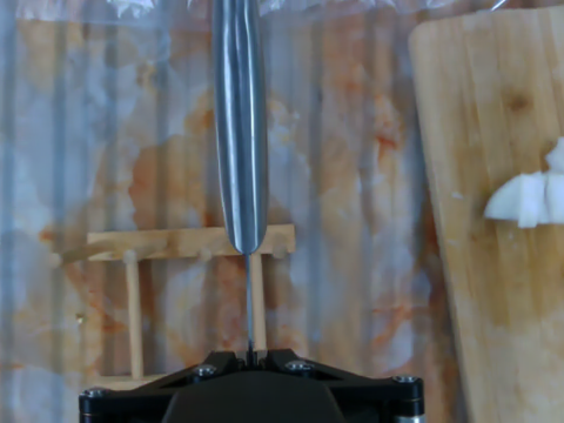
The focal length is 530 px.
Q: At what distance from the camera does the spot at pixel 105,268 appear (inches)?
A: About 16.1 inches
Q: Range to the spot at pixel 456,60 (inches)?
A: About 15.6 inches
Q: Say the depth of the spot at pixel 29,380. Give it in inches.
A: About 16.1 inches
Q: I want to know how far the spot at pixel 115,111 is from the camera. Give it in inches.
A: About 16.1 inches
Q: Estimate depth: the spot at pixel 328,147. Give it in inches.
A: About 16.2 inches
